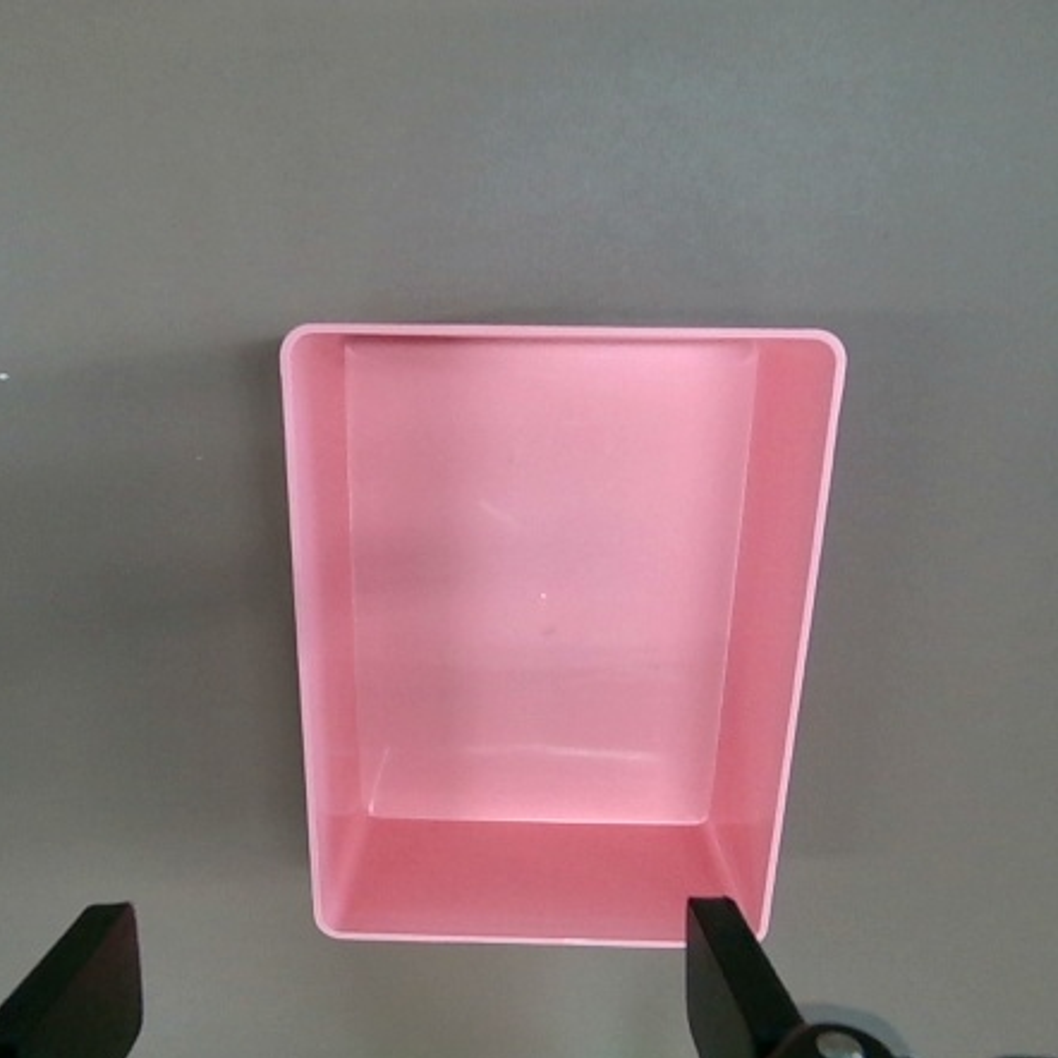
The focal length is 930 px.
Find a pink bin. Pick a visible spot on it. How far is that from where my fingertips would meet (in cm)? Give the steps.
Where the fingertips would meet: pixel (413, 915), depth ≈ 16.4 cm
Pink bin: pixel (556, 525), depth ≈ 52.0 cm
Ahead = object depth − fingertip depth = 52.0 − 16.4 = 35.6 cm
Right of the fingertips ≈ 5.6 cm
Down from the fingertips ≈ -8.9 cm
Straight-line distance = √(ahead² + right² + down²) = √(35.6² + 5.6² + (-8.9)²) = 37.1 cm
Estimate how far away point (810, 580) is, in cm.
42.1
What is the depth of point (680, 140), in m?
0.45
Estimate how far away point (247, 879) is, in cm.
60.6
